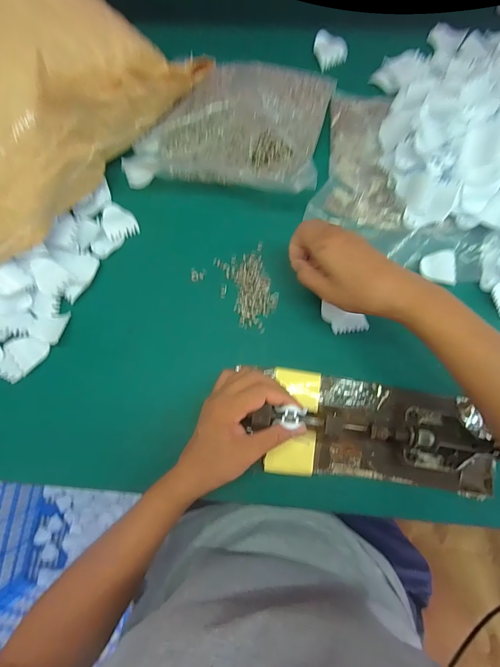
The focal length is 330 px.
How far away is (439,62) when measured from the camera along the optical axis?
43.8cm

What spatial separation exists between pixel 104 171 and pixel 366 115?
13.64 inches

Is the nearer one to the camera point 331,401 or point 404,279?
point 404,279

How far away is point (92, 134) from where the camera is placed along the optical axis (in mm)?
375

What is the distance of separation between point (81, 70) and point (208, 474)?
1.417 ft

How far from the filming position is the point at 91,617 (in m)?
0.292

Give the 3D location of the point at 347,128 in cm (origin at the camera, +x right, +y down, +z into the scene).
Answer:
(12.9, -27.0, 43.7)

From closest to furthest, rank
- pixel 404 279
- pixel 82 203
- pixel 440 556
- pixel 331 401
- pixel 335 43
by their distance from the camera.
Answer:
pixel 404 279, pixel 331 401, pixel 82 203, pixel 335 43, pixel 440 556

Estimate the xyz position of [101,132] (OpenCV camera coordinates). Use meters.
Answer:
(-0.171, -0.231, 0.381)

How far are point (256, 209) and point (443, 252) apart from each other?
235mm

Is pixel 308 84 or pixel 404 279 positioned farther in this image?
pixel 308 84

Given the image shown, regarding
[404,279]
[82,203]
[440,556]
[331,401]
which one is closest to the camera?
[404,279]

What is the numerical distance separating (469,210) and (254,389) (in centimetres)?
32.8

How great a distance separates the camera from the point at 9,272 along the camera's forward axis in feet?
1.220

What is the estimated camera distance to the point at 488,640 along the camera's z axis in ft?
1.770

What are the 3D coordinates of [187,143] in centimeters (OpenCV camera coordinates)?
(-7.9, -24.1, 41.9)

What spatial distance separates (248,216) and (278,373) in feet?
0.701

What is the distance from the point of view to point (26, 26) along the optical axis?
31.6 centimetres

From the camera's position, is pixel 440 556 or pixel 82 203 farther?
pixel 440 556

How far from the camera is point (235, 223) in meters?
0.438

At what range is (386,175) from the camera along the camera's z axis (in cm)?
41.5

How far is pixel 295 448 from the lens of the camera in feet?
1.155

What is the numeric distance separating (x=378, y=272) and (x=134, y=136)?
0.347 m
